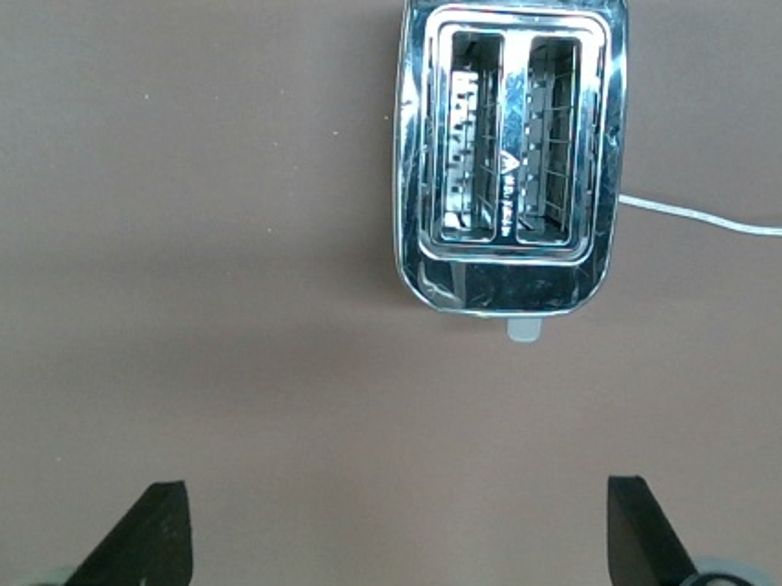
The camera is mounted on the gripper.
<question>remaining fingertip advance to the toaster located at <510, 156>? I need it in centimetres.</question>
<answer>32.7 cm</answer>
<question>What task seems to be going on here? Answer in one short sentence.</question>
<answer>The open gripper seems to be approaching the appliance, perhaps to use it.</answer>
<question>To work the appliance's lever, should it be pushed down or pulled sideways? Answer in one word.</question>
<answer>Down</answer>
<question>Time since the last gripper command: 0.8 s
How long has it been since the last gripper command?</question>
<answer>0.8 seconds</answer>
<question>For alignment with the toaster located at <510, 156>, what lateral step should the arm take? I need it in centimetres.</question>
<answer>right: 5.7 cm</answer>
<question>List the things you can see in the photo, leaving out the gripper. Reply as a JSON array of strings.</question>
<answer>["toaster", "power cord", "table surface"]</answer>
